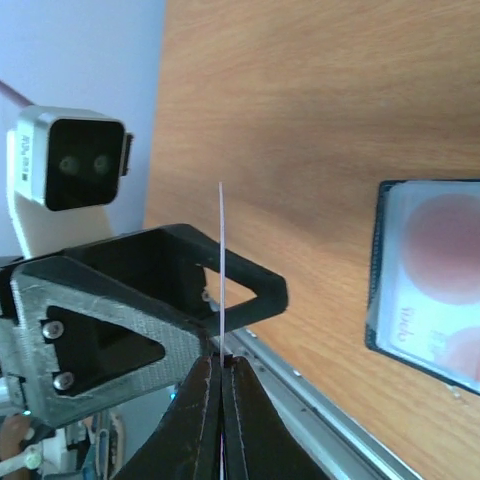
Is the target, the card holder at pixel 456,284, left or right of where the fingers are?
right
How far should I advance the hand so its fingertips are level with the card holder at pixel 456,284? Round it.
roughly 9 cm
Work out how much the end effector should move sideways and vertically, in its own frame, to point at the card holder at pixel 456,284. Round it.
right 11 cm; down 3 cm
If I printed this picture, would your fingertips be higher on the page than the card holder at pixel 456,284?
no
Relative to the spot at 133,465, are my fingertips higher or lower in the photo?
higher
